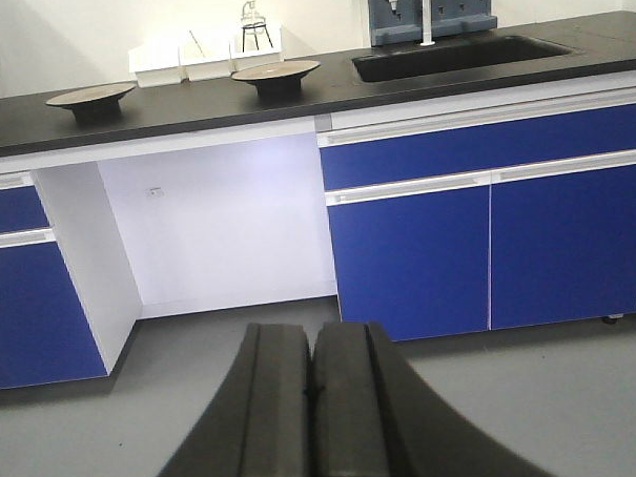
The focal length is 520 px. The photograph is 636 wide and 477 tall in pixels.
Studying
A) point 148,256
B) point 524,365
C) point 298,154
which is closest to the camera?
point 524,365

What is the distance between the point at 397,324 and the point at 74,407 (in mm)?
931

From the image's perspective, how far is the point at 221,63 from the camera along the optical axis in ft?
5.150

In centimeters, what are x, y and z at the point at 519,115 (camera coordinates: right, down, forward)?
(44.3, -27.2, 115.4)

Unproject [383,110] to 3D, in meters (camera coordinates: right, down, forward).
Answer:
(0.142, -0.279, 1.137)

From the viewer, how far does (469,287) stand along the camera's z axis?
4.421 feet

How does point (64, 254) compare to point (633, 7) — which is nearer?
point (64, 254)

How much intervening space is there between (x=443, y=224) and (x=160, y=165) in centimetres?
84.3

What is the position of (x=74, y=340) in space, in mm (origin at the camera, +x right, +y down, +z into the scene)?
(-649, 273, 1405)

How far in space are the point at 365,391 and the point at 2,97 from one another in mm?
2108

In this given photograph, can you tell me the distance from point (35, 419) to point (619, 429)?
1.470 m

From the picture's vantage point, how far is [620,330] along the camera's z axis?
146.7 cm

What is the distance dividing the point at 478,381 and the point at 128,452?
0.895m

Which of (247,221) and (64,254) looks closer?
(64,254)

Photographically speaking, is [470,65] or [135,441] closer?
[135,441]

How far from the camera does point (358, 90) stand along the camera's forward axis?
116.9 centimetres

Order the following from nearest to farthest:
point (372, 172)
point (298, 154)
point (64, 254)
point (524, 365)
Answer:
point (372, 172), point (64, 254), point (524, 365), point (298, 154)

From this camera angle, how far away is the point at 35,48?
1.743m

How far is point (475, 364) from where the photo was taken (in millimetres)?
1421

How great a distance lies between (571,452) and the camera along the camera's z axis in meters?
1.145

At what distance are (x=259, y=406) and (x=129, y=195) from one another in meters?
1.617

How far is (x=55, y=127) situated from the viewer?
1242mm

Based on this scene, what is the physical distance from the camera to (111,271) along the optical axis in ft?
5.101
